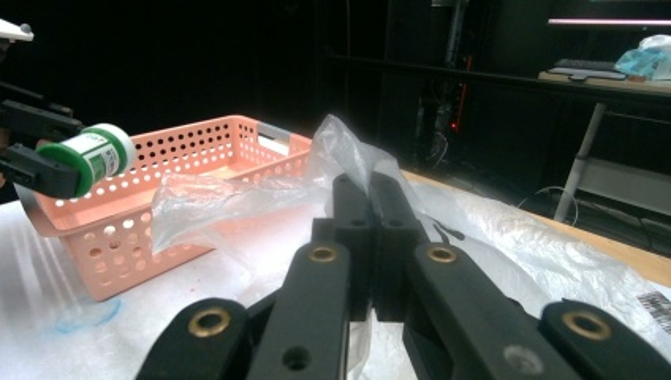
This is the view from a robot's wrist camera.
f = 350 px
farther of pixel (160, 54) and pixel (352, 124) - pixel (352, 124)
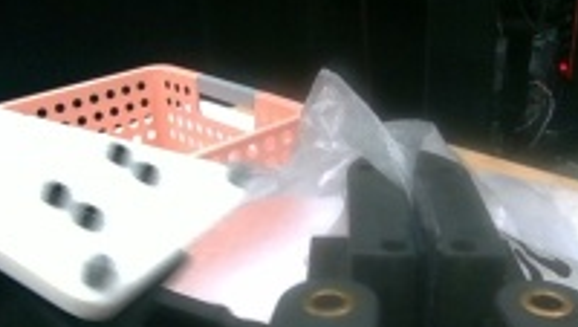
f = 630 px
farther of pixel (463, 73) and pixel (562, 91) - pixel (562, 91)
